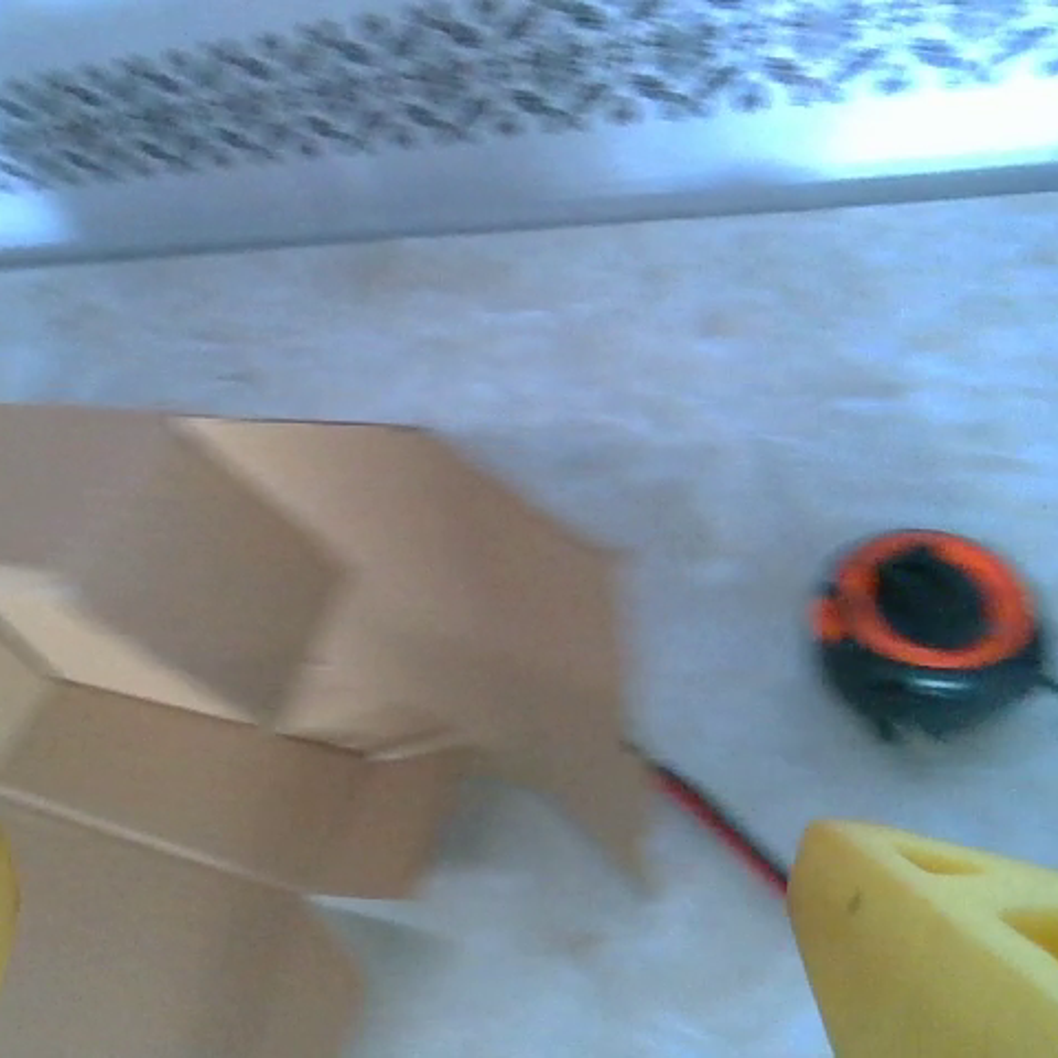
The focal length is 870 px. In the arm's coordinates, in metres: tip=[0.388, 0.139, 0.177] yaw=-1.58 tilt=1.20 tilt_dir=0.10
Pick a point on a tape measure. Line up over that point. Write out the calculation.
Tape measure: at (926, 629)
Spot straight below the gripper: below the picture
Gap right in the picture ~ 0.109 m
Gap up in the picture ~ 0.099 m
Picture right, in the arm's axes = (cos(yaw), sin(yaw)) = (cos(-1.58), sin(-1.58)) = (-0.009, -1.000)
Picture up, in the arm's axes = (-sin(yaw), cos(yaw)) = (1.000, -0.009)
Move = gap right * picture right + gap up * picture up = 0.109 * (-0.009, -1.000) + 0.099 * (1.000, -0.009) = (0.098, -0.110) m
Goal = tip + move = (0.388, 0.139) + (0.098, -0.110) = (0.486, 0.029) m
Length of the move = sqrt(0.098**2 + (-0.110)**2) = 0.147 m
Lined up before the move (within 0.02 m)? 0.147 >= 0.02, so no
